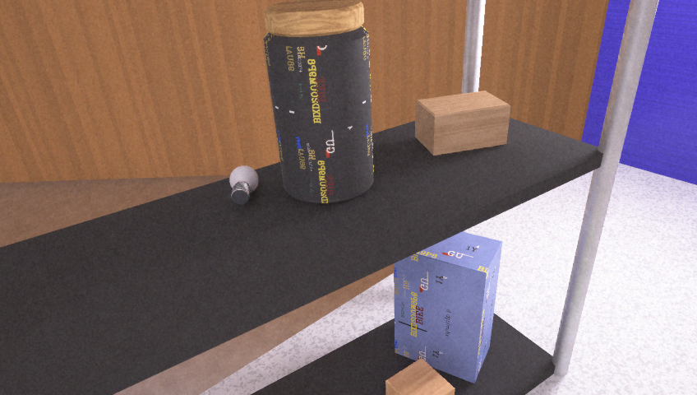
Is it the case that the bulb at (242, 183) lies farther from the camera than the jar at (320, 98)? Answer in JSON. Answer: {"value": true}
Is it the case that the box at (448, 304) lies farther from the camera than the spot at pixel (71, 166)? Answer in JSON. Answer: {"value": false}
Is it the case that the spot at pixel (118, 140) lies farther from the camera than the block at (461, 122)? Answer in JSON. Answer: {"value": true}
Is it the case that the spot at pixel (150, 135) lies farther from the camera than the spot at pixel (499, 370)? Answer in JSON. Answer: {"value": true}
